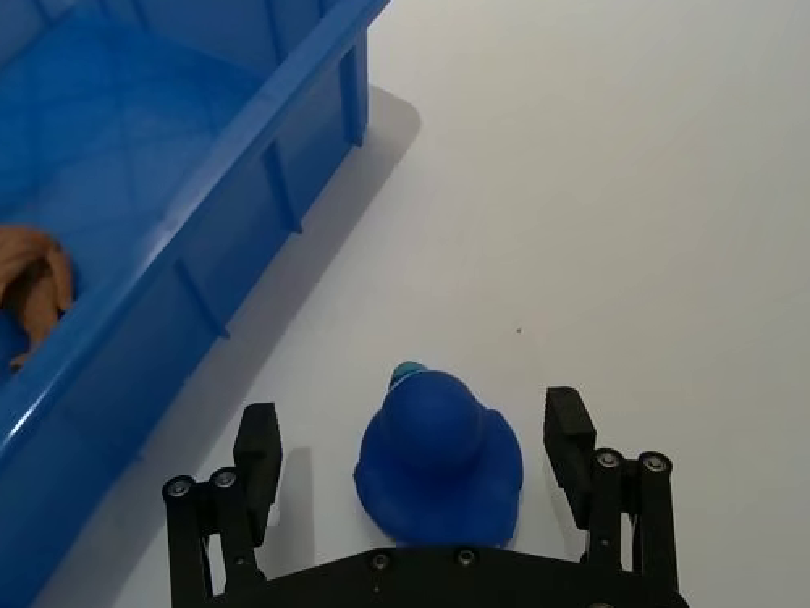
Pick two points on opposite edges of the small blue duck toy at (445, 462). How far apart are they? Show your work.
Physical size ≈ 4.5 cm
Opposite edges: (362, 441), (520, 481)
Apparent size = √((520 - 362)² + (481 - 441)²) = 163 px
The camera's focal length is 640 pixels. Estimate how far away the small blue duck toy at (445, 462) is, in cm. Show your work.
Distance = focal length × physical size / apparent size = 640 × 4.5 / 163 = 17.7 cm
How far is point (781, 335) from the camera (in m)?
0.220
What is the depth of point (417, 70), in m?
0.285
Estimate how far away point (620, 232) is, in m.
0.242
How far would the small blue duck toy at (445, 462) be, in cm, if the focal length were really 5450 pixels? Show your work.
Distance = focal length × physical size / apparent size = 5450 × 4.5 / 163 = 150.5 cm
